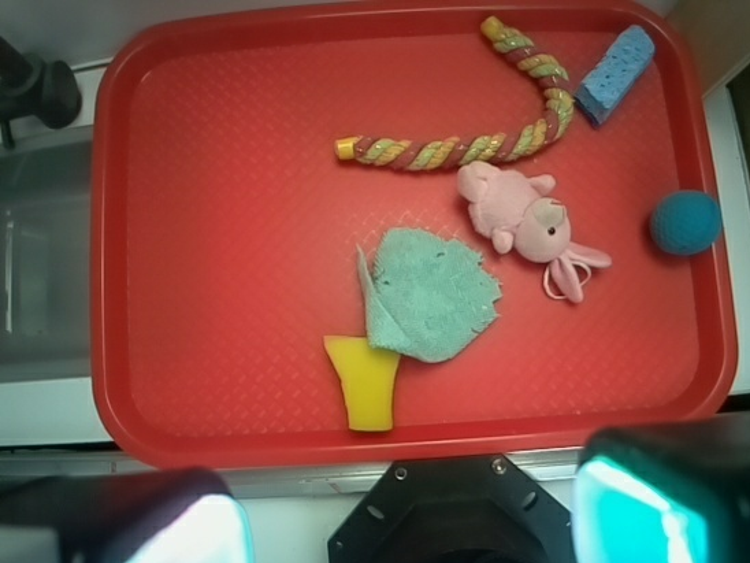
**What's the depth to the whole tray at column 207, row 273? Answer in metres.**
0.286 metres

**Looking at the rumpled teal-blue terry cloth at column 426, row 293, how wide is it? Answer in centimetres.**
8.8 centimetres

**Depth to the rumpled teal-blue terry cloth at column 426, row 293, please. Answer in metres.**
0.274 metres

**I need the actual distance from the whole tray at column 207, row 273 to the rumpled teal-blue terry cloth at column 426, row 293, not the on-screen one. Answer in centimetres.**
14.1 centimetres

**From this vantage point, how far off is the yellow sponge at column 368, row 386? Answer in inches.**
10.2 inches

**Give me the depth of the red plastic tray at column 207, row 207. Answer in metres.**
0.289 metres

